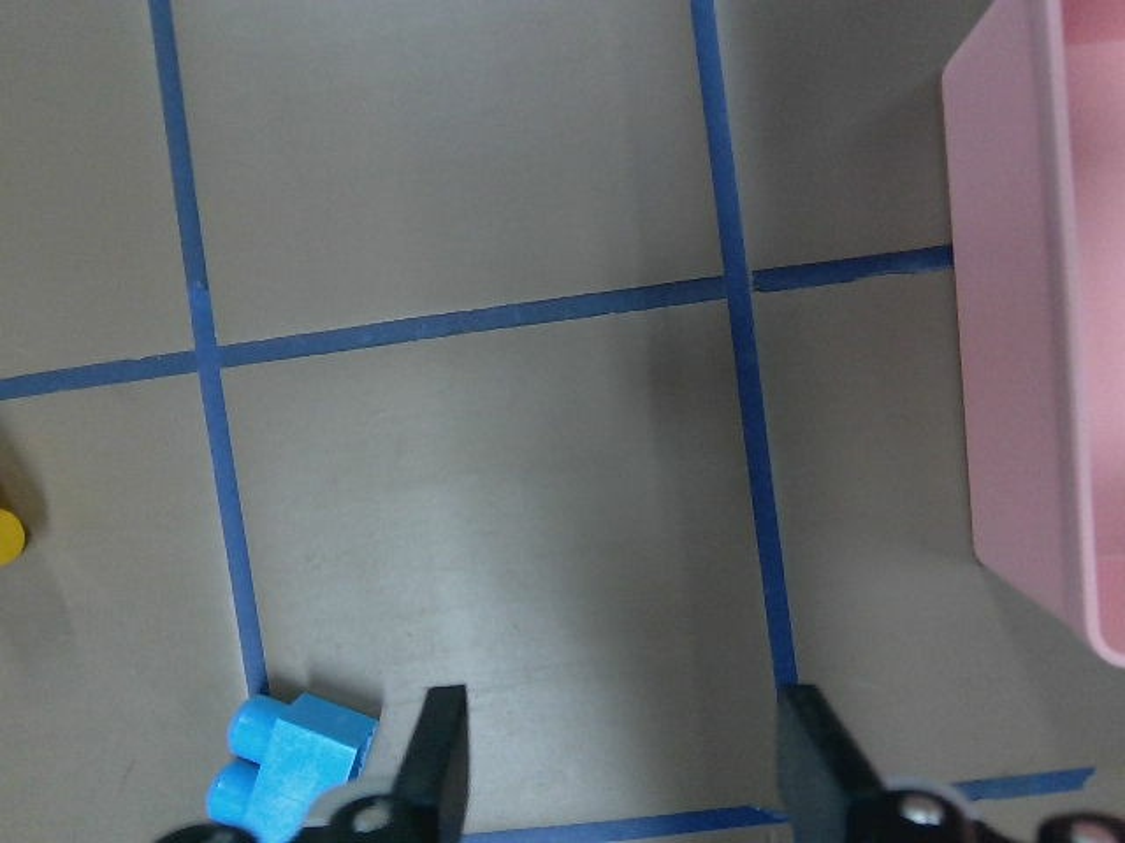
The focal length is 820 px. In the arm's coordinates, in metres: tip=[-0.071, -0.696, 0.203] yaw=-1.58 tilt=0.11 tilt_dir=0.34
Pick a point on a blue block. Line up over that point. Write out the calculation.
Blue block: pixel (299, 750)
Spot straight below the gripper: (617, 549)
Gap right in the picture ~ -0.135 m
Gap up in the picture ~ -0.078 m
Picture right, in the arm's axes = (cos(yaw), sin(yaw)) = (cos(-1.58), sin(-1.58)) = (-0.009, -1.000)
Picture up, in the arm's axes = (-sin(yaw), cos(yaw)) = (1.000, -0.009)
Move = gap right * picture right + gap up * picture up = -0.135 * (-0.009, -1.000) + (-0.078) * (1.000, -0.009) = (-0.077, 0.136) m
Target = tip + move = (-0.071, -0.696) + (-0.077, 0.136) = (-0.148, -0.560) m
Length of the move = sqrt((-0.077)**2 + 0.136**2) = 0.156 m
Lined up to begin with (within 0.02 m)? 0.156 >= 0.02, so no
